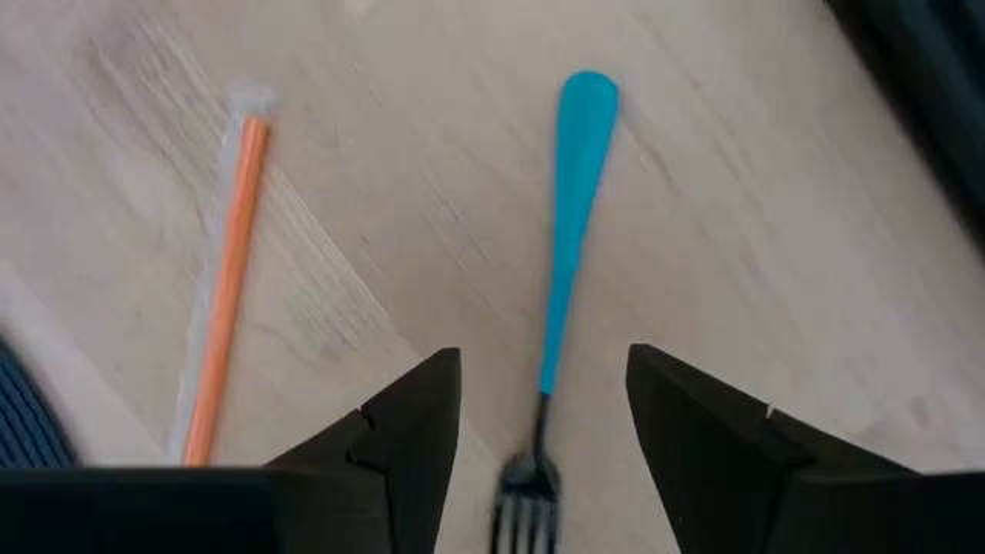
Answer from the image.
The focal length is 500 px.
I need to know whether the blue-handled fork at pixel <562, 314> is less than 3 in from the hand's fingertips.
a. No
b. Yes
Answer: b.
